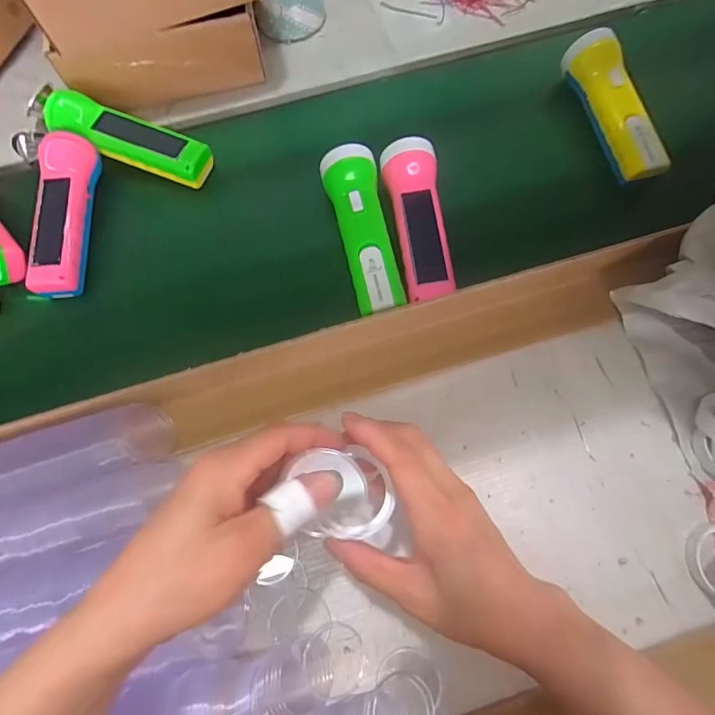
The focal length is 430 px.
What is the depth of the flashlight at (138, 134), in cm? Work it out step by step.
Opposite edges: (43, 104), (211, 172)
Physical size ≈ 18.3 cm
Size in pixels = √((211 - 43)² + (172 - 104)²) = 181 px
Depth = focal length · physical size / size in pixels = 430 · 18.3 / 181 = 43.5 cm
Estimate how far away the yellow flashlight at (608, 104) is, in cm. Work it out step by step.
Opposite edges: (581, 35), (643, 178)
Physical size ≈ 15.3 cm
Size in pixels = √((643 - 581)² + (178 - 35)²) = 156 px
Depth = focal length · physical size / size in pixels = 430 · 15.3 / 156 = 42.2 cm
